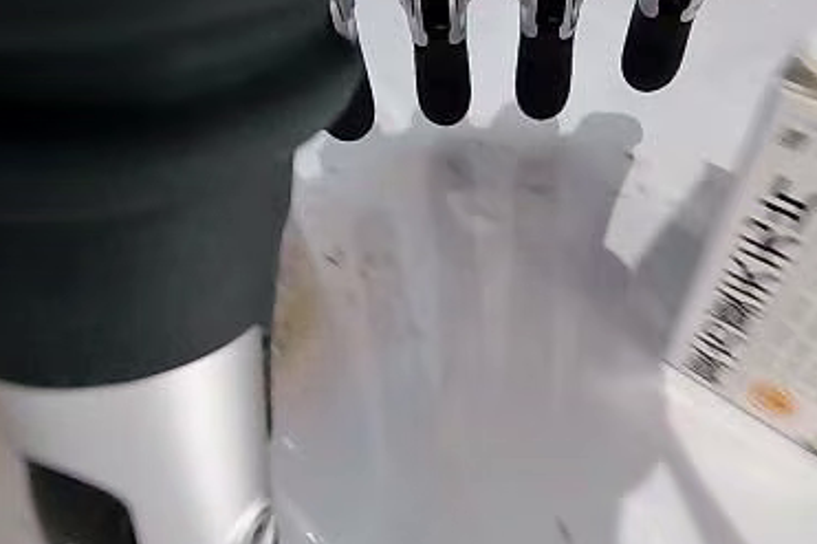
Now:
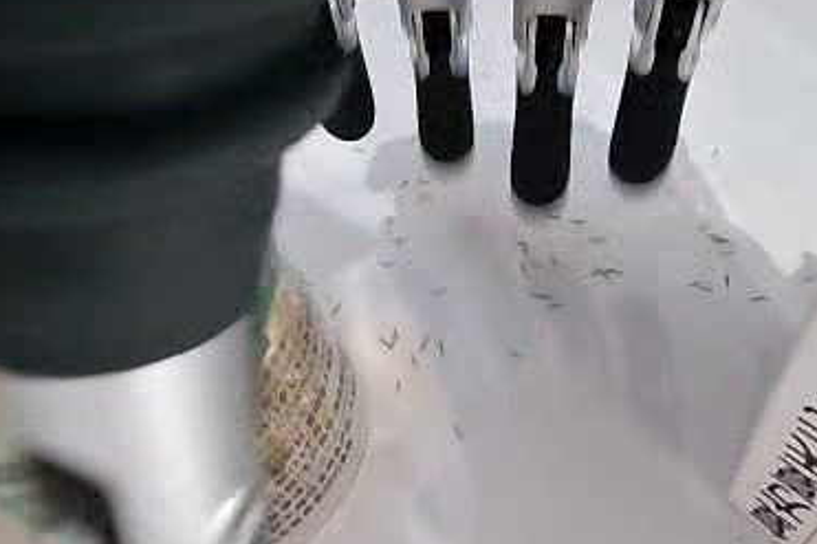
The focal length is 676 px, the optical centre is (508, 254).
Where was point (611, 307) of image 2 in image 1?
[541, 219]
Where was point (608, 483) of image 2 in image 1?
[558, 363]
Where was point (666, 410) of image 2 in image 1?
[602, 299]
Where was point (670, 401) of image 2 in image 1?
[604, 292]
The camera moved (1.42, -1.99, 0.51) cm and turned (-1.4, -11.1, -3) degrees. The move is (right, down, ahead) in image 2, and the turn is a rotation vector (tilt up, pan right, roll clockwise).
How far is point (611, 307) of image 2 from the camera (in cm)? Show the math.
In image 1: (541, 219)
Lens distortion: small
With the camera's turn undone = (541, 219) rotated by (1.4, 11.1, 3) degrees = (678, 206)
Disparity in y = 206 − 307 = -101 px
Pixels from centre = 206 − 254 = -48 px
Depth = (focal length × move down − pixels from centre × move ahead) / disparity = (676 × (-1.99) − (-48) × 0.51) / (-101) = (-1345.24 − (-24.48)) / (-101) = -1320.76 / (-101) = 13.1 cm
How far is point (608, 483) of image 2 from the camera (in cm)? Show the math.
In image 1: (558, 363)
Lens distortion: small
With the camera's turn undone = (558, 363) rotated by (1.4, 11.1, 3) degrees = (687, 355)
Disparity in y = 355 − 483 = -128 px
Pixels from centre = 355 − 254 = 101 px
Depth = (focal length × move down − pixels from centre × move ahead) / disparity = (676 × (-1.99) − 101 × 0.51) / (-128) = (-1345.24 − 51.51) / (-128) = -1396.75 / (-128) = 10.9 cm
